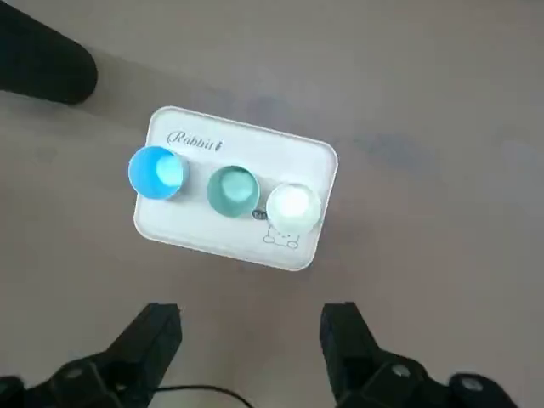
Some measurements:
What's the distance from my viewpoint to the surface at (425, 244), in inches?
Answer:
22.3in
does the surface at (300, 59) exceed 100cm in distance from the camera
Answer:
no
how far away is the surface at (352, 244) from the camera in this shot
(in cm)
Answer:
56.4cm
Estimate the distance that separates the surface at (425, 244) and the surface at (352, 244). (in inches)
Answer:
5.0in
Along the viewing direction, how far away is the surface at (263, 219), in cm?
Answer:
55.3cm
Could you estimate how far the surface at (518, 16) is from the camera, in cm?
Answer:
50.4cm
